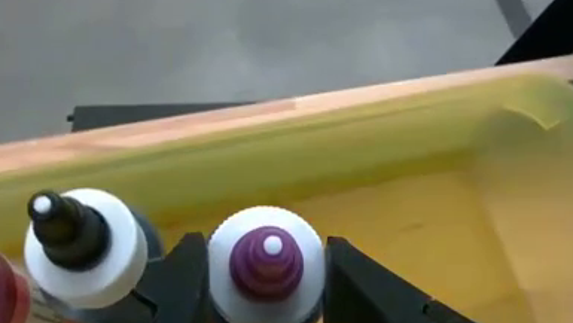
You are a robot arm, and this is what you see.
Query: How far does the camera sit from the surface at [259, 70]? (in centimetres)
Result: 123.9 centimetres
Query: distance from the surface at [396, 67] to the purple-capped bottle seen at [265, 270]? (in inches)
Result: 49.1 inches
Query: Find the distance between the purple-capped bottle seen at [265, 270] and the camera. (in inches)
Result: 3.6 inches
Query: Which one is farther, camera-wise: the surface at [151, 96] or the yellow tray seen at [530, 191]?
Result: the surface at [151, 96]
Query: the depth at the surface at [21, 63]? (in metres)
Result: 1.172 metres
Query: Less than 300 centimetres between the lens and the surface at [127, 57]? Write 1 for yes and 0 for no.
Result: 1
